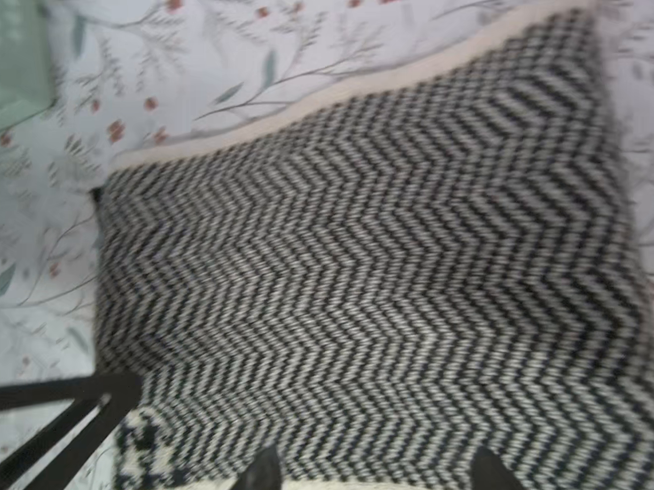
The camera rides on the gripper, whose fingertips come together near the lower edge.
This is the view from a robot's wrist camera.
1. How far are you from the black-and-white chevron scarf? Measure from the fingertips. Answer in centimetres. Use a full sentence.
Measured at the fingertips, my distance to the black-and-white chevron scarf is 10.7 cm.
